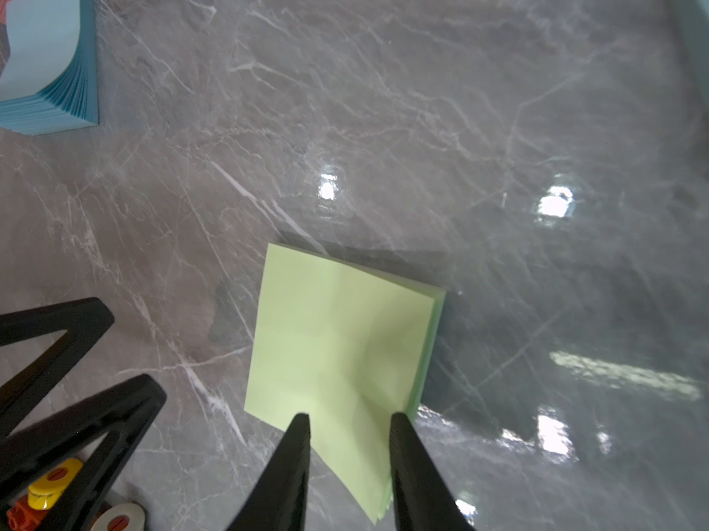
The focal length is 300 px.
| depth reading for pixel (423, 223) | 11 centimeters. |
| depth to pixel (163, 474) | 18 centimeters. |
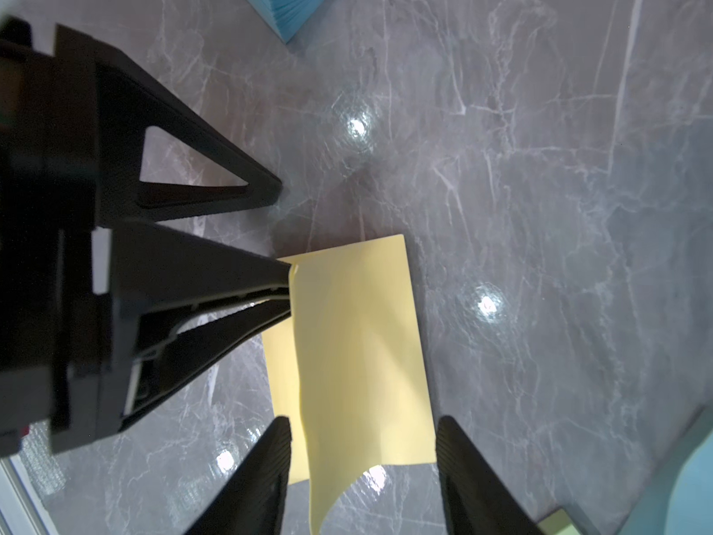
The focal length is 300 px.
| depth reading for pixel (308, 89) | 16 centimeters. |
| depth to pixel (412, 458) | 15 centimeters. |
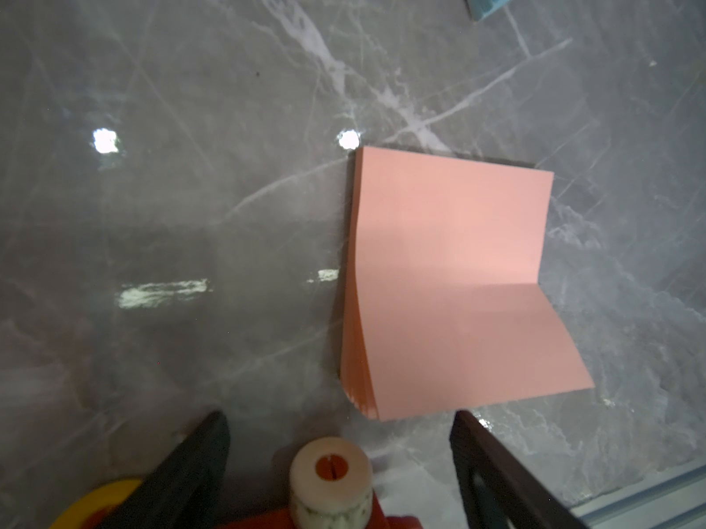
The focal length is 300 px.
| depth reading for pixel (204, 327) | 9 centimeters. |
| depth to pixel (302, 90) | 9 centimeters. |
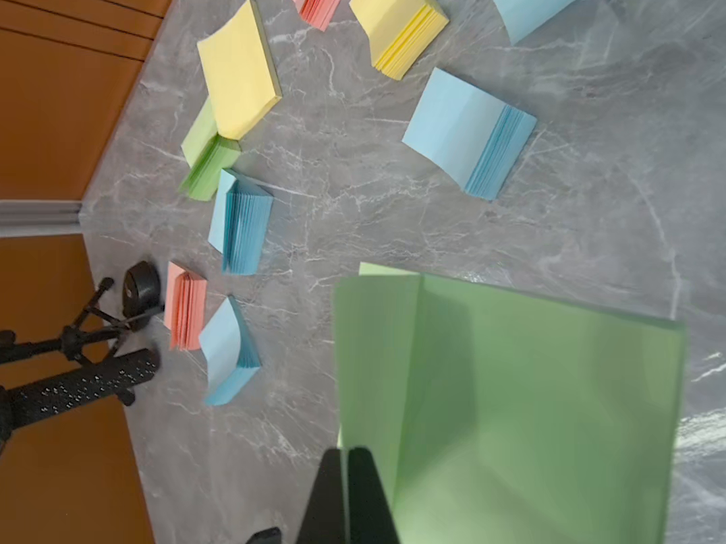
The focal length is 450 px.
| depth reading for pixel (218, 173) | 46 centimeters. |
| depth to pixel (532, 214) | 27 centimeters. |
